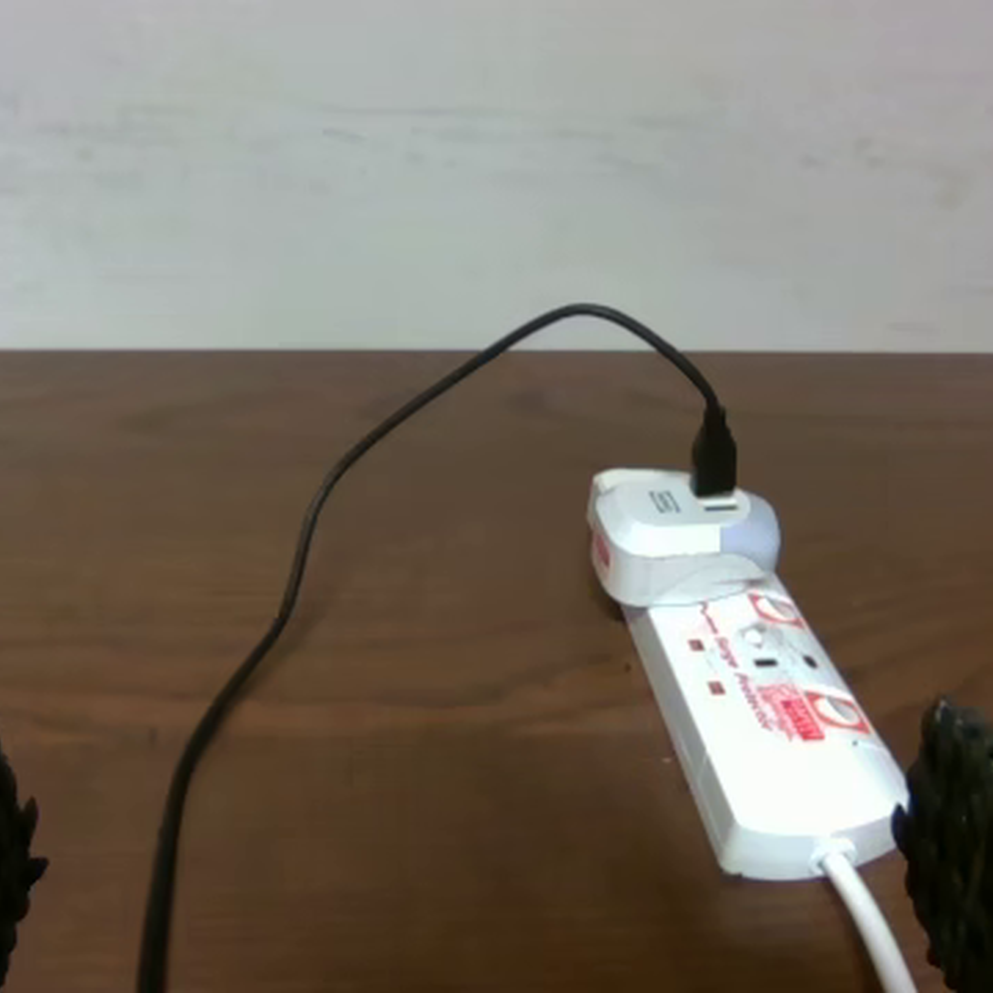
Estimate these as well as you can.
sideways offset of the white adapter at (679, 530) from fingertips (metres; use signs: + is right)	0.09
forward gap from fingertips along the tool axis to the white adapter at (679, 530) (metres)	0.23
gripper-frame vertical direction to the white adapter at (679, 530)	down
